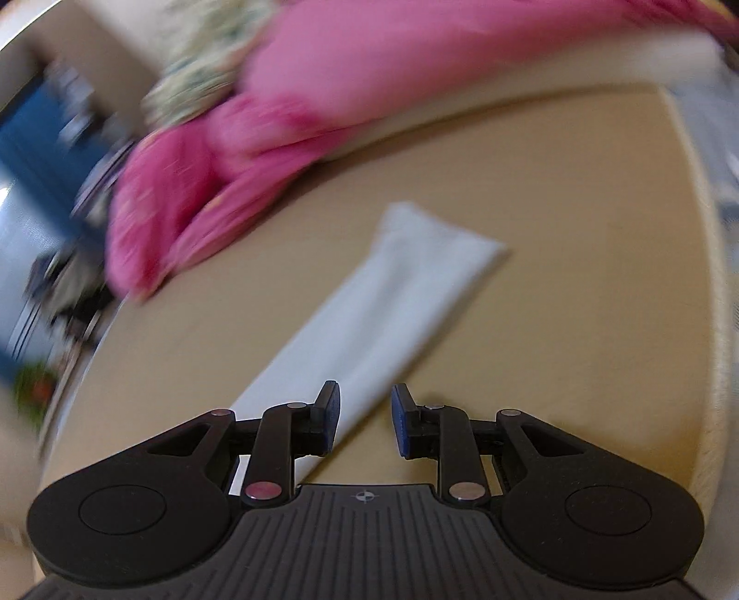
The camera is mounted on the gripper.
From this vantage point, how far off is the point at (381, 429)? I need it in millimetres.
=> I'd say 177 millimetres.
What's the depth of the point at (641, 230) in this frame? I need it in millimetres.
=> It's about 141 millimetres away.
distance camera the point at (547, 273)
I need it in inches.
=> That's 6.7 inches.
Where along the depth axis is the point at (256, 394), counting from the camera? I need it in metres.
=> About 0.261 metres.
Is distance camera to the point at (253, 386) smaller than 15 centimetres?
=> No
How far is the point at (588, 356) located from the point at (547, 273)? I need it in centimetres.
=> My estimate is 5.5 centimetres.
